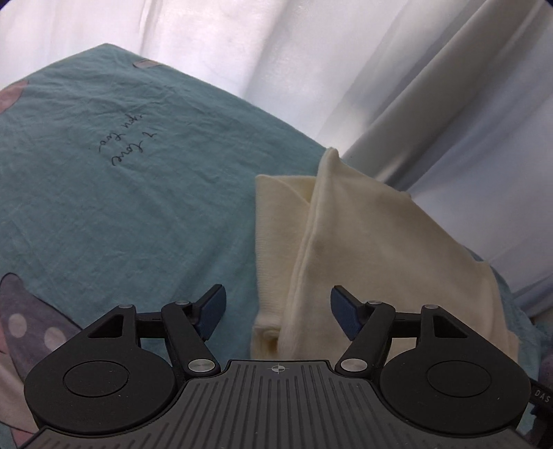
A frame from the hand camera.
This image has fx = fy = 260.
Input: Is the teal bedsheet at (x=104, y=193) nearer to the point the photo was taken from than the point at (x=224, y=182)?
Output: Yes
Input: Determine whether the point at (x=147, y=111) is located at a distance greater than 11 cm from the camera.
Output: Yes
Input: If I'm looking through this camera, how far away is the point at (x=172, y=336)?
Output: About 7.4 cm from the camera.
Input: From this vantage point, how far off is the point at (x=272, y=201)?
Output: Maybe 22.1 cm.
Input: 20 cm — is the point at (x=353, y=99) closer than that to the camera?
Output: No
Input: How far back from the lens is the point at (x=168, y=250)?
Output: Its depth is about 17.2 cm.
